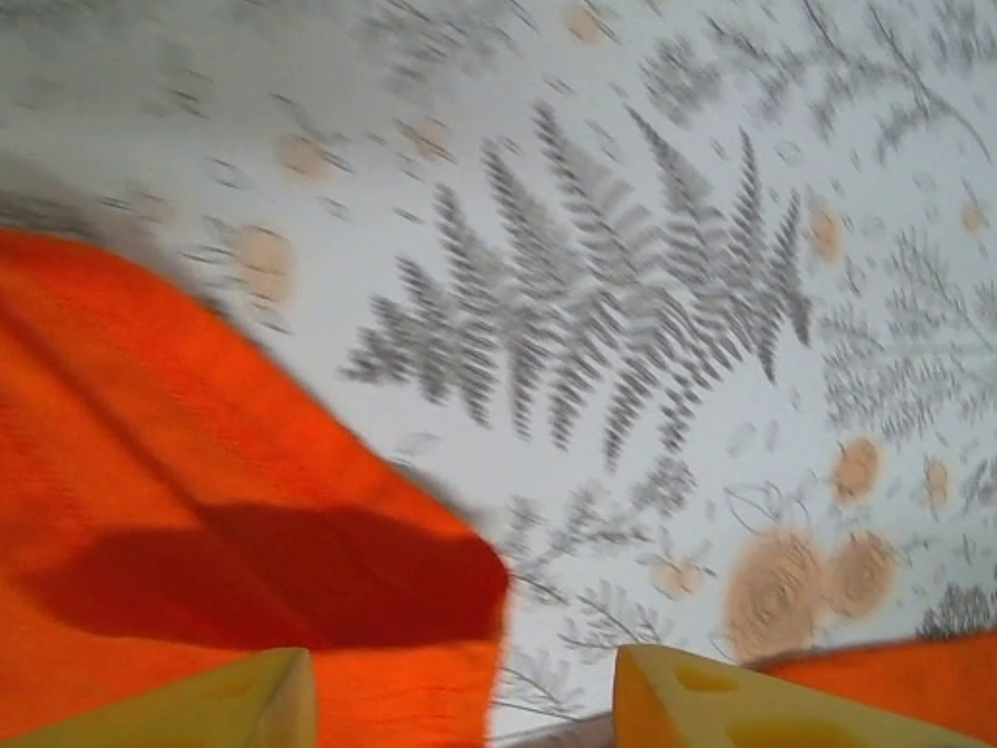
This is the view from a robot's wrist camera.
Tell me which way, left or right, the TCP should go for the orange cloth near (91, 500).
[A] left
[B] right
[A]
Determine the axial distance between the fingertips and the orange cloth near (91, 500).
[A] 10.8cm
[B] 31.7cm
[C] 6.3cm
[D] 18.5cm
[C]
